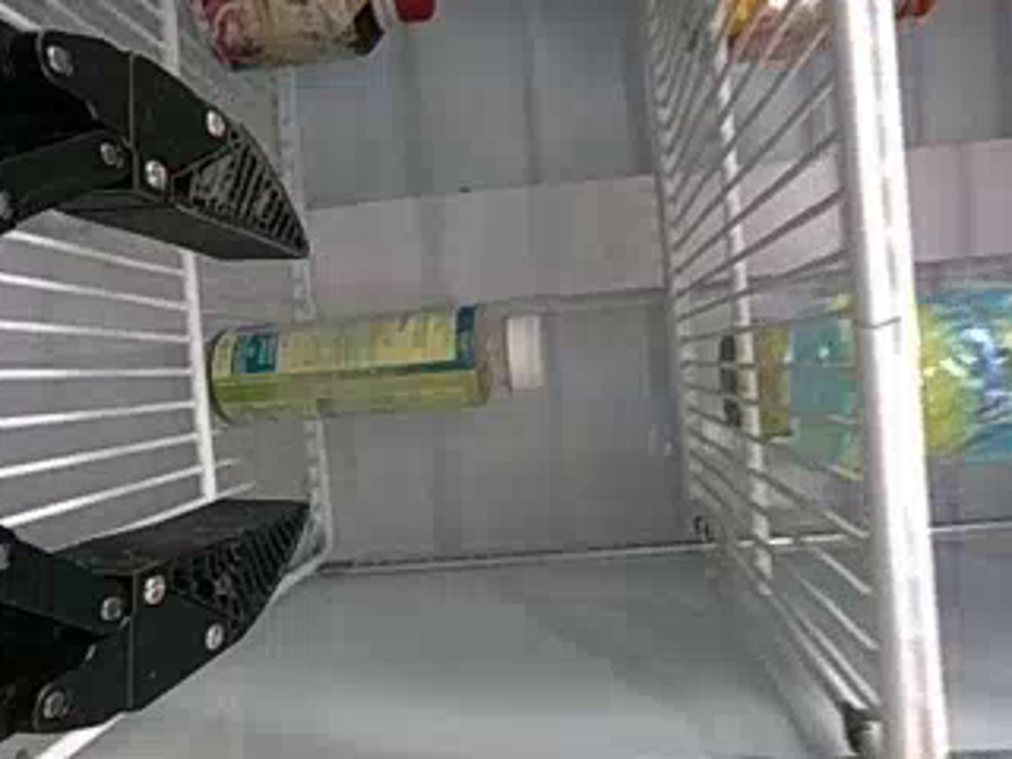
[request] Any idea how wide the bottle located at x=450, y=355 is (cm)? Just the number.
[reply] 4.9
